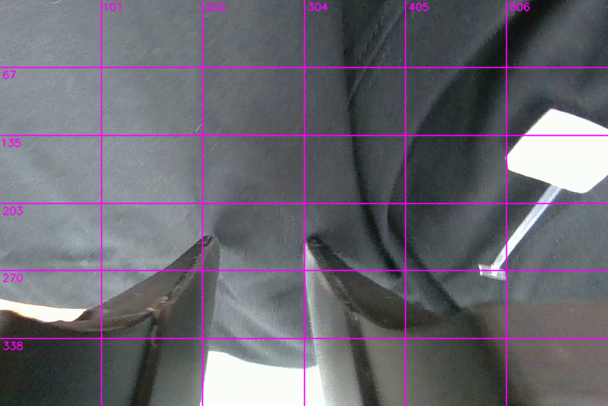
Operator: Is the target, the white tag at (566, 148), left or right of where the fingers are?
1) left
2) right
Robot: 2
